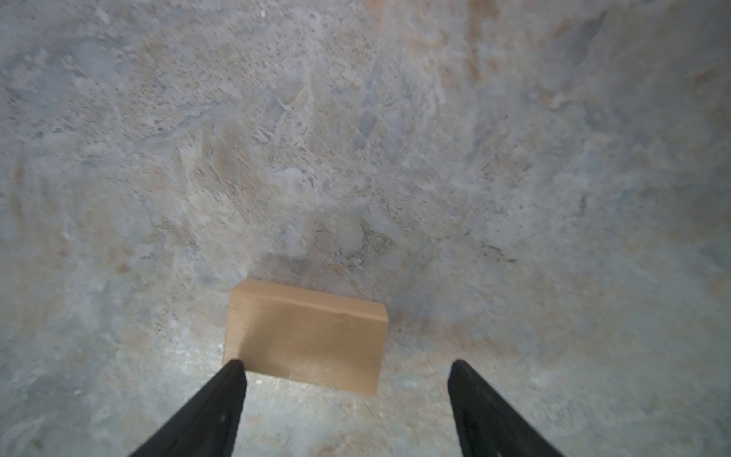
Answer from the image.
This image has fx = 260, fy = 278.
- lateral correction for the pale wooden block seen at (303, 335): left
